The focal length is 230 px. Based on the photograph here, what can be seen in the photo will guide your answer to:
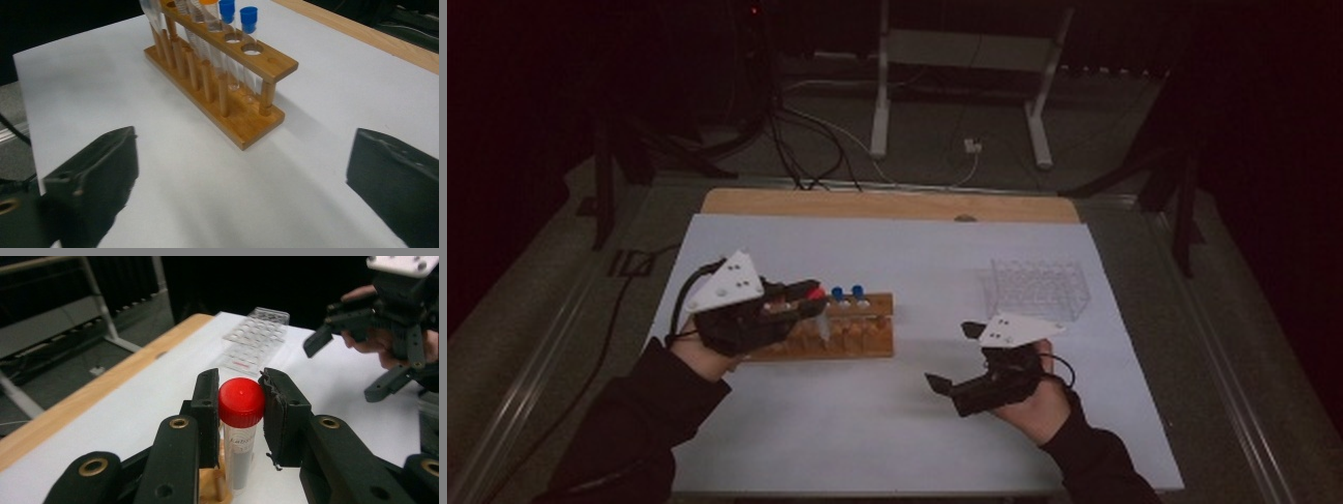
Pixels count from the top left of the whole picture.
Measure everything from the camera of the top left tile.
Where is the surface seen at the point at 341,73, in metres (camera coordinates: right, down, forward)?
(0.180, -0.075, 0.331)

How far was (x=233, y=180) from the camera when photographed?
228 mm

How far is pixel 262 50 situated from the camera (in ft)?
0.746

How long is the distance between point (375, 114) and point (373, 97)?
0.031 meters

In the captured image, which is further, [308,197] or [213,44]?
[213,44]

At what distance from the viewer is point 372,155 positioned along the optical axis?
73 millimetres

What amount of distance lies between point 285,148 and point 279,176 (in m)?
0.037

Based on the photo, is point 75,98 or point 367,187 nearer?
point 367,187

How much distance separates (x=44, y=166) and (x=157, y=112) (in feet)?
0.448

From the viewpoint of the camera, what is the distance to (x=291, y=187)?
0.724ft

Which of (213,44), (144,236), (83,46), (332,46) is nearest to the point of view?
(144,236)

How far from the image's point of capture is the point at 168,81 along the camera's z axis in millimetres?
336

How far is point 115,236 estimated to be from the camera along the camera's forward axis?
0.647 ft

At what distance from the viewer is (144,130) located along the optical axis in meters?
0.275

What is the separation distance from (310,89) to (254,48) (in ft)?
0.395

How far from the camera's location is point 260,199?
0.215 meters

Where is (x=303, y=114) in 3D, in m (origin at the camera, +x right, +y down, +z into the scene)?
(0.107, -0.012, 0.283)
